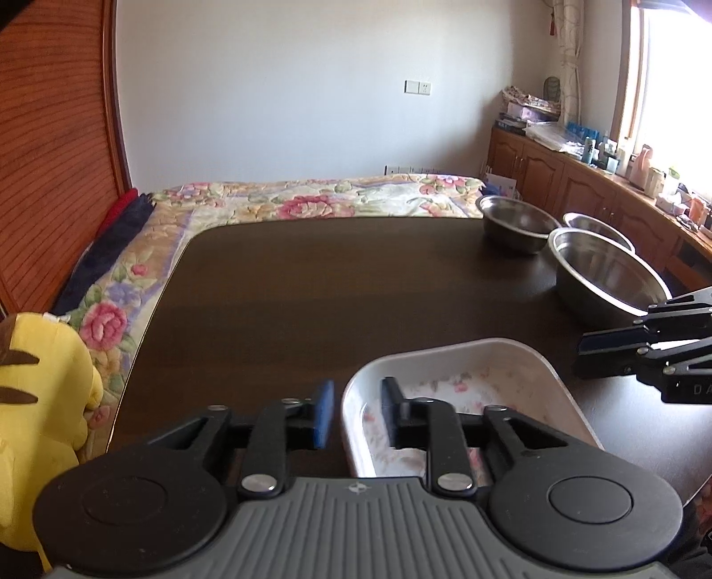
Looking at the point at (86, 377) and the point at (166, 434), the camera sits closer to the point at (166, 434).
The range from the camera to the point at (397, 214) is 1.138 meters.
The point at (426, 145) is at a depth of 2.040 meters.
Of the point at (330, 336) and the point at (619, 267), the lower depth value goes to the point at (330, 336).
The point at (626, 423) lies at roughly 0.208 meters from the camera.
